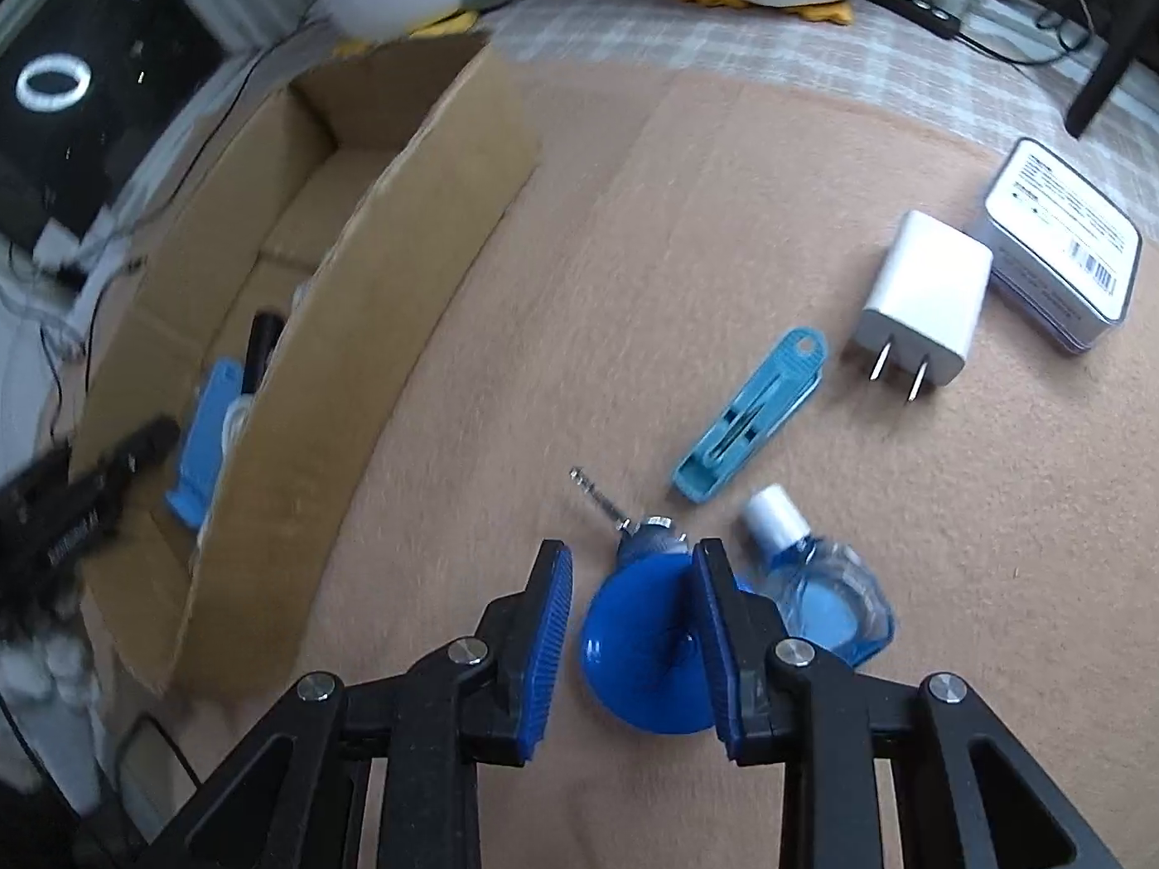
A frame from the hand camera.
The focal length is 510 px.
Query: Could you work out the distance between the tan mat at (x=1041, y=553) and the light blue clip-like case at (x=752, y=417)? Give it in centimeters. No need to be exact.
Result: Roughly 11 cm
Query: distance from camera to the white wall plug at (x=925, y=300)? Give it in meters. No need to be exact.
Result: Roughly 0.13 m
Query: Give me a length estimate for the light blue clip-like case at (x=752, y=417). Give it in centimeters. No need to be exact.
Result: Roughly 6 cm
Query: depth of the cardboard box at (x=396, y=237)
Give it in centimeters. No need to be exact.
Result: Roughly 14 cm
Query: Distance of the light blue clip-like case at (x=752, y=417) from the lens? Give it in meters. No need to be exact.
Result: Roughly 0.13 m
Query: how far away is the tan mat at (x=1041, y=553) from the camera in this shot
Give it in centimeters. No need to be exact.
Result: Roughly 12 cm
